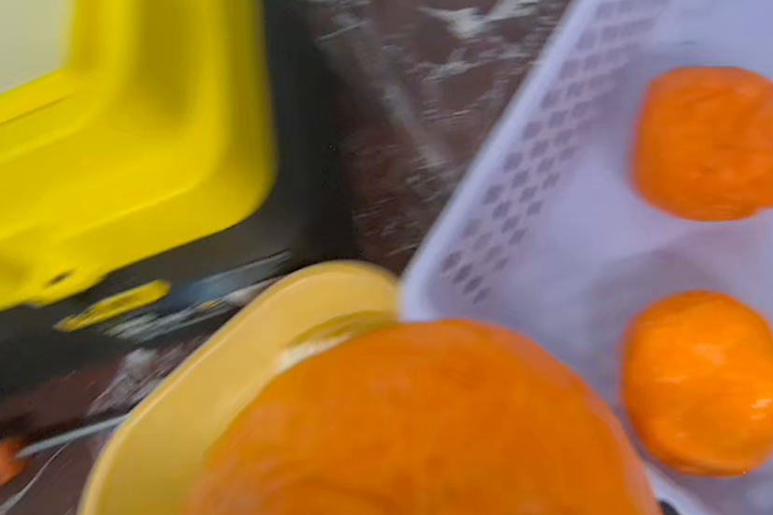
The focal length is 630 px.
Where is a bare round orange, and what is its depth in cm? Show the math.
Position in the image: (714, 167)
Edge pixels: (716, 67), (716, 220)
Span in pixels = 220 - 67 = 153 px
Real span: about 5.7 cm
Distance from the camera = focal length * real span / span in pixels = 630 * 5.7 / 153 = 23.5 cm
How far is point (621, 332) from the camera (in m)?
0.280
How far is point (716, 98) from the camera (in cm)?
24.7
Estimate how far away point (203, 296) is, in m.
0.286
